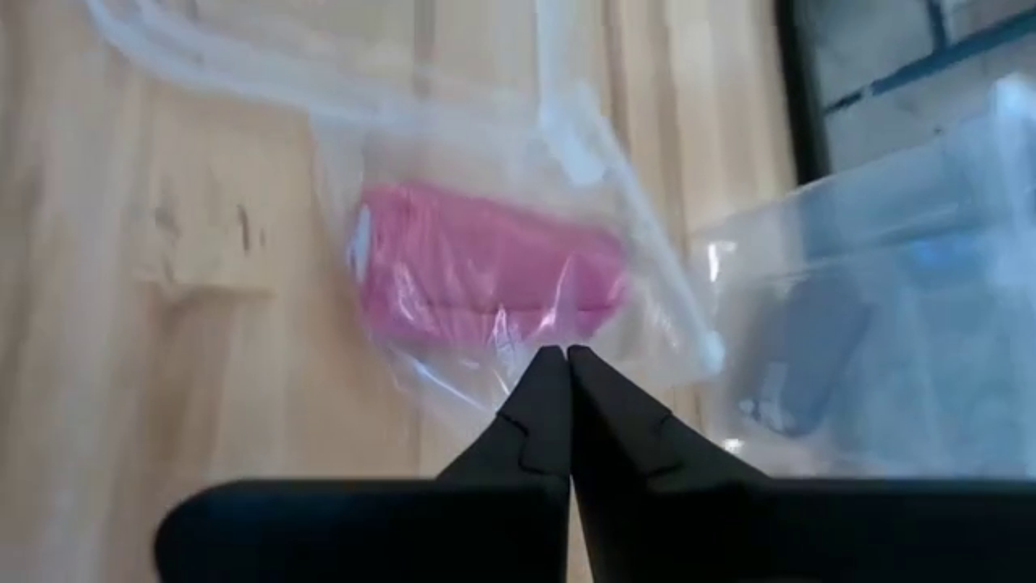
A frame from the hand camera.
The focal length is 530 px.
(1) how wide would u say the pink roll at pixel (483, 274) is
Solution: 55 mm
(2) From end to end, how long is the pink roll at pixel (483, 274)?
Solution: 106 mm
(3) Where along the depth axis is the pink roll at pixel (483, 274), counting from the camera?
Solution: 186 mm
